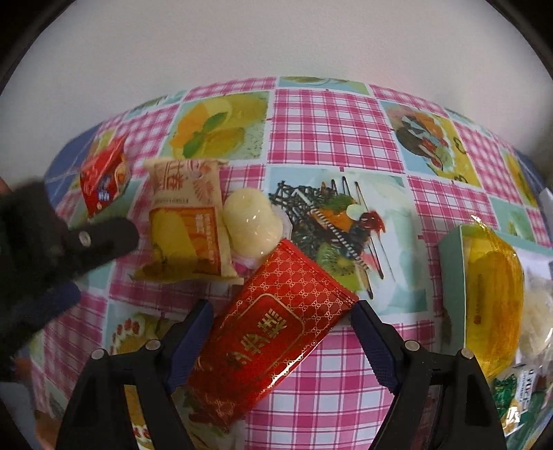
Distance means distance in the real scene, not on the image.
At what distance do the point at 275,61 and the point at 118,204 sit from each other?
25.3cm

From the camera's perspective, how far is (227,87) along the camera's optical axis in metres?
0.214

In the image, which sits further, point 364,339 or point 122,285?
point 122,285

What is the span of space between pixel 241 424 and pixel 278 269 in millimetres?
99

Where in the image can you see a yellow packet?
(494,294)

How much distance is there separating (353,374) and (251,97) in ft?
0.888

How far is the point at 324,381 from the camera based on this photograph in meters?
0.101

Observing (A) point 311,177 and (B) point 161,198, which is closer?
(B) point 161,198

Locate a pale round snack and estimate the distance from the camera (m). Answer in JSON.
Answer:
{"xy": [251, 222], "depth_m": 0.109}

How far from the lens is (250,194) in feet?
0.361

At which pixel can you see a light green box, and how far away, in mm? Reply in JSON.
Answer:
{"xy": [453, 273], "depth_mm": 101}

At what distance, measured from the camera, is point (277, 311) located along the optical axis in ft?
0.360

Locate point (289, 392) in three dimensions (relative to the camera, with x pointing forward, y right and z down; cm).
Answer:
(9.9, 0.5, 8.3)

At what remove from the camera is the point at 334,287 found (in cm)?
11.5

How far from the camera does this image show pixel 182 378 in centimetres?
6.6

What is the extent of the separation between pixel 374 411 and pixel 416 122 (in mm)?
277

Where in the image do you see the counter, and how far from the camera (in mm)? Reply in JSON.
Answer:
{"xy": [332, 128], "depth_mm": 176}

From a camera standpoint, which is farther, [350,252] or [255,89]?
[255,89]

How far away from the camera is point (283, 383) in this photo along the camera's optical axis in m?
0.102

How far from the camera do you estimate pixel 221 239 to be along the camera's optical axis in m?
0.116

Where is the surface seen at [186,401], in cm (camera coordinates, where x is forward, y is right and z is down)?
(9.6, -5.8, 9.8)

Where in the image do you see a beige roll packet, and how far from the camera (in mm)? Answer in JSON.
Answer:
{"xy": [187, 222], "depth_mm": 109}
